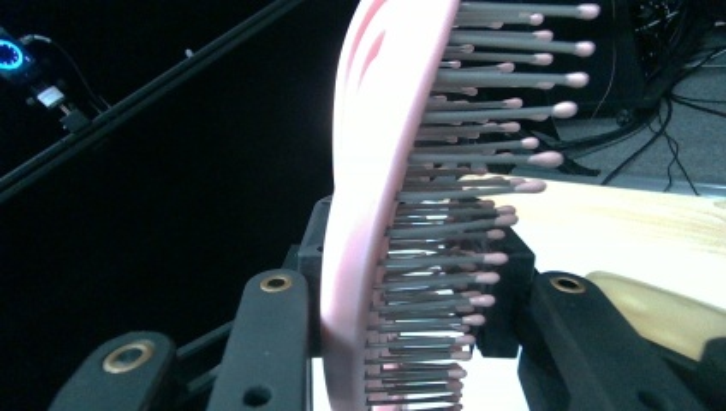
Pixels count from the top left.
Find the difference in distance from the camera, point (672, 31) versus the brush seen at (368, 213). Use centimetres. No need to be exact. ~128 centimeters
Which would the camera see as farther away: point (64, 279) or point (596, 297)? point (64, 279)
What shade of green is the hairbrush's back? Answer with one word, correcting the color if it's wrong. Pink
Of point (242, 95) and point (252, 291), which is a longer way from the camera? point (242, 95)
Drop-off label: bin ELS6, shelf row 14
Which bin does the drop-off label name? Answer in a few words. Bin ELS6
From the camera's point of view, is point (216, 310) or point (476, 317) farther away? point (216, 310)
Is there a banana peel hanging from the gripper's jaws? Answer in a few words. No, there isn't.
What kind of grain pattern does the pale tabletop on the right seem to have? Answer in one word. Wood
